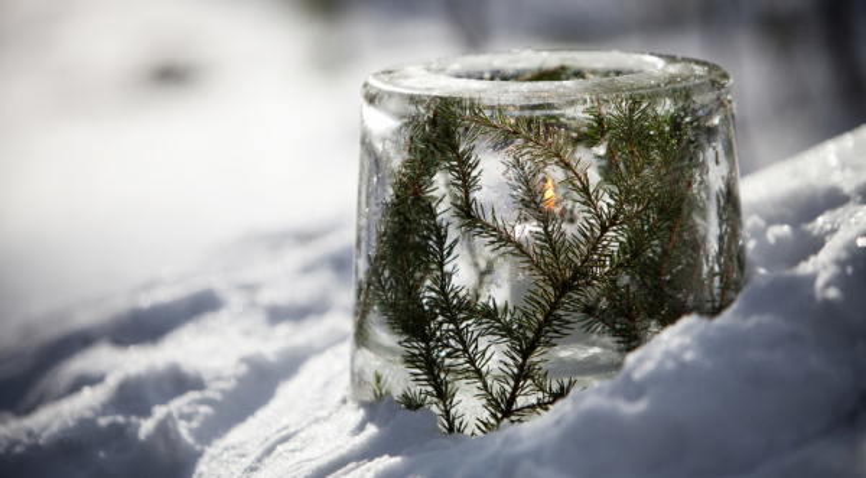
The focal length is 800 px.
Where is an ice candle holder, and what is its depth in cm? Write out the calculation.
Location: (534, 224)
Edges: (352, 351), (731, 85)
Span in pixels = sqrt((731 - 352)**2 + (351 - 85)**2) = 463 px
Actual span ~ 25.2 cm
Depth = focal length * actual span / span in pixels = 800 * 25.2 / 463 = 43.5 cm
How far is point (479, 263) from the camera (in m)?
0.436
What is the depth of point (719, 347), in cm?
35.7
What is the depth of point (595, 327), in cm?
43.4
